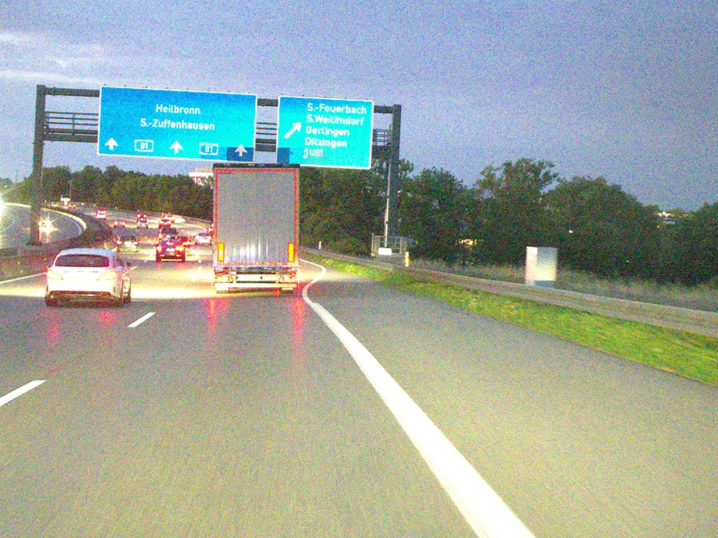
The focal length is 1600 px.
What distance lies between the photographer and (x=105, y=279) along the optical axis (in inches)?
1447

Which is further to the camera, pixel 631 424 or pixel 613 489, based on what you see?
pixel 631 424

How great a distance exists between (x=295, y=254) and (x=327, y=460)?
34.6 metres

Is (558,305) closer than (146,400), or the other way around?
(146,400)

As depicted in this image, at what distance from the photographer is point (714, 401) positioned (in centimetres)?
1623

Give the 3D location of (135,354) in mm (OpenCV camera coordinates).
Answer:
(-3173, 1205, 22659)

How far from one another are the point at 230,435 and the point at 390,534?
183 inches

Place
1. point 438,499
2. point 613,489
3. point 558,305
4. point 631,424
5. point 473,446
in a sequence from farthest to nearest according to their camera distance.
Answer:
point 558,305
point 631,424
point 473,446
point 613,489
point 438,499

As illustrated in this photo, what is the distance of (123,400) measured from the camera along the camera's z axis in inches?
627

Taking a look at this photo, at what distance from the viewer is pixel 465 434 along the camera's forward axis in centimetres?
1326

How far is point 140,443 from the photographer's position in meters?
12.5

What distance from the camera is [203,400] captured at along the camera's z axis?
52.5 feet

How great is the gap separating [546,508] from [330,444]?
336 centimetres

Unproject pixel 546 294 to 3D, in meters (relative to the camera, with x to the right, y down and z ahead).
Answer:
(3.93, 0.53, 33.83)

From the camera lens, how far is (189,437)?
42.3 feet

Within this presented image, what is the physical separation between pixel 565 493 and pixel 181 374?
31.1ft

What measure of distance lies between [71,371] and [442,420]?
22.2 feet

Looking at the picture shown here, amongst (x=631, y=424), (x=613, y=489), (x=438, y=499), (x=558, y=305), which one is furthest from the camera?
(x=558, y=305)

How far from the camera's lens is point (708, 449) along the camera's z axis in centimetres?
1236

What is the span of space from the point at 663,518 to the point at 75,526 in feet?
11.0

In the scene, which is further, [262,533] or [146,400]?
[146,400]

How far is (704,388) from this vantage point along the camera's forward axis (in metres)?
17.7

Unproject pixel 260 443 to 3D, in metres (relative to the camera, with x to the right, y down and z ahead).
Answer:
(-0.78, 1.37, 12.62)
